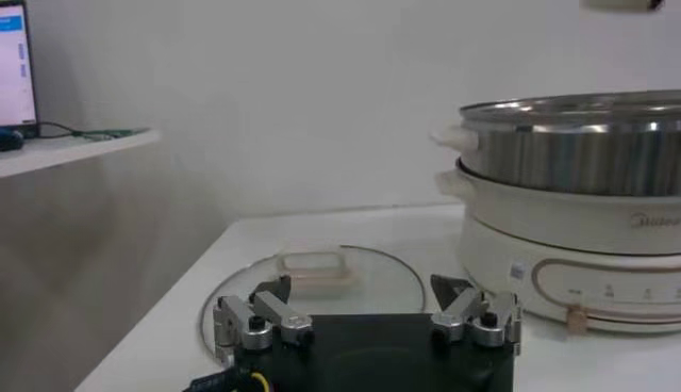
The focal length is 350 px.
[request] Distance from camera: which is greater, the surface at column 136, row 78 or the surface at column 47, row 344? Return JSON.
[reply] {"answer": "surface at column 47, row 344"}
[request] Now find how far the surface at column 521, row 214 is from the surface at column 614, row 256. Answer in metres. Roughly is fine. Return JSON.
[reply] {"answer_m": 0.08}
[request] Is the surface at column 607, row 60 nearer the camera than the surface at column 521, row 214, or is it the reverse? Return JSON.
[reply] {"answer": "surface at column 521, row 214"}
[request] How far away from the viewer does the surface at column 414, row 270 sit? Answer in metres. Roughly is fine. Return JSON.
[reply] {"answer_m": 0.51}
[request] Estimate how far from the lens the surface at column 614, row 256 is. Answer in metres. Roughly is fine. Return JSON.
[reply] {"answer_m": 0.31}
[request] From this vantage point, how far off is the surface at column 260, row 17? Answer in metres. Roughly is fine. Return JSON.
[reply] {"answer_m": 0.68}
